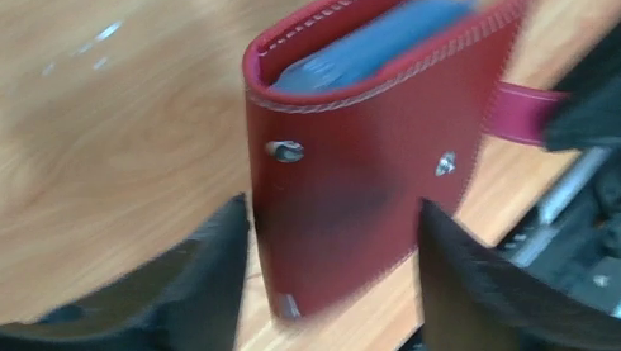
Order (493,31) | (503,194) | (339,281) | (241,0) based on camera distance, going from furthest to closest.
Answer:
(503,194)
(241,0)
(339,281)
(493,31)

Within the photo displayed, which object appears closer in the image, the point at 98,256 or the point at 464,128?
the point at 464,128

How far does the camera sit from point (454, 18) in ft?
0.442

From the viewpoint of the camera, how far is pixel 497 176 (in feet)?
1.092

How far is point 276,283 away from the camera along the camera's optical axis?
14.8cm

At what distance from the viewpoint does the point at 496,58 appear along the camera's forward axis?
0.142 metres

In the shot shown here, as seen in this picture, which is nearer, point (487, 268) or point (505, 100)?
point (487, 268)

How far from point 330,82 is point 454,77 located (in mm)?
34

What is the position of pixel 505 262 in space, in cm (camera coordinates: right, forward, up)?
(3.6, 9.9, -1.6)

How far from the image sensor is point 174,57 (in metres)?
0.229

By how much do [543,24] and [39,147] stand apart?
0.992ft

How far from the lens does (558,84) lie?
16.4 centimetres

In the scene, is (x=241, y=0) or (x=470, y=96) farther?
(x=241, y=0)

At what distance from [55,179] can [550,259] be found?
0.308 meters

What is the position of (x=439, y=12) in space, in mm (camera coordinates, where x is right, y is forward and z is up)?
(33, 136, 42)

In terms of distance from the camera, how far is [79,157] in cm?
21.4

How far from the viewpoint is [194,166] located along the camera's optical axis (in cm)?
23.7

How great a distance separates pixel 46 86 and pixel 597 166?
14.05 inches

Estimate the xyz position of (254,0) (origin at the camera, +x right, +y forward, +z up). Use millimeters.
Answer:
(-25, 244, 79)

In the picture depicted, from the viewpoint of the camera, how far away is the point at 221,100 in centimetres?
24.1

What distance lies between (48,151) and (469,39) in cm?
15.9

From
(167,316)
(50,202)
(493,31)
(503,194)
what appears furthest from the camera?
(503,194)

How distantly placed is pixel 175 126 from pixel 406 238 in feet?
0.383
